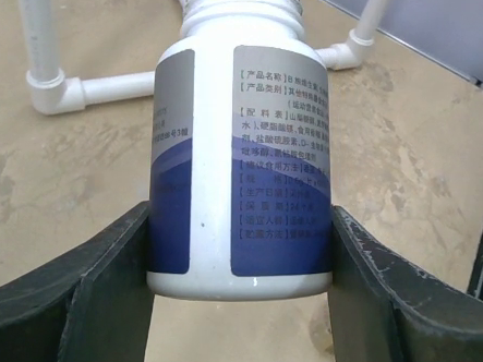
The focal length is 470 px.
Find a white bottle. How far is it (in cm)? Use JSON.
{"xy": [239, 221], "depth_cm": 10.8}
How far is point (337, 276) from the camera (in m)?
0.119
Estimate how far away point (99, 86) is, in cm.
47.6
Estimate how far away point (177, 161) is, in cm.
11.5
